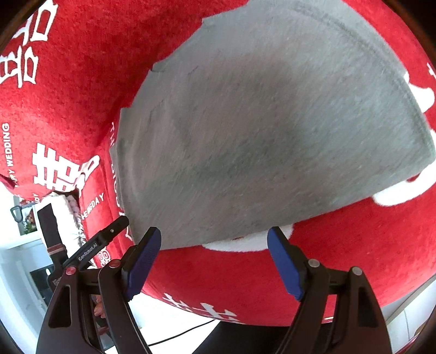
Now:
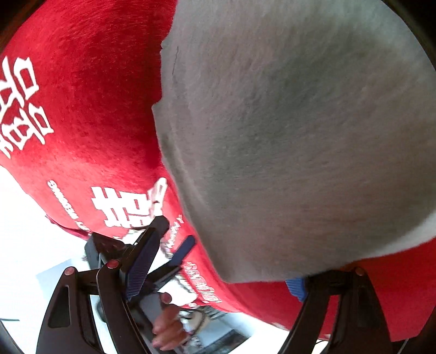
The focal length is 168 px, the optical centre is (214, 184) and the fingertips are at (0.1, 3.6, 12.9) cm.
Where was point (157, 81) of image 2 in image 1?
[134, 89]
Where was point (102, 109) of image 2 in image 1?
[85, 93]
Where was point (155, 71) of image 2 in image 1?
[138, 81]
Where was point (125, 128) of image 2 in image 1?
[93, 113]
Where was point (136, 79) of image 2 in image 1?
[121, 82]
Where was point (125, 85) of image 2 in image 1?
[111, 83]
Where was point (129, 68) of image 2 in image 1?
[121, 72]
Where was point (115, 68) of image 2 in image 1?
[112, 68]
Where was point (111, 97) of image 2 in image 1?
[97, 87]
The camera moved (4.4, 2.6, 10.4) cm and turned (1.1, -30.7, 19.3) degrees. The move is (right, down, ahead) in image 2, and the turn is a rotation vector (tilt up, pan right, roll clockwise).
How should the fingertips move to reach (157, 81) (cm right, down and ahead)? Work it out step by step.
Match in image 1: (134, 89)
Lens distortion: too large to triangulate
Estimated depth ≈ 24.1 cm
Right of the camera ≈ -9.9 cm
Down from the camera ≈ -18.0 cm
From the fingertips = (right, down, depth) - fingertips = (-9.9, -18.0, 24.1) - (0.1, 3.6, 12.9) = (-10.0, -21.6, 11.2) cm
Would closing now pinch that exact spot? no
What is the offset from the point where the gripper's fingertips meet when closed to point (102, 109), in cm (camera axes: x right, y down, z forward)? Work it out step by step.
Match in image 1: (85, 93)
Lens distortion: too large to triangulate
Estimated depth ≈ 21.8 cm
Right of the camera ≈ -19.2 cm
Down from the camera ≈ -12.8 cm
From the fingertips = (right, down, depth) - fingertips = (-19.2, -12.8, 21.8) - (0.1, 3.6, 12.9) = (-19.3, -16.4, 8.9) cm
Would closing now pinch that exact spot? no
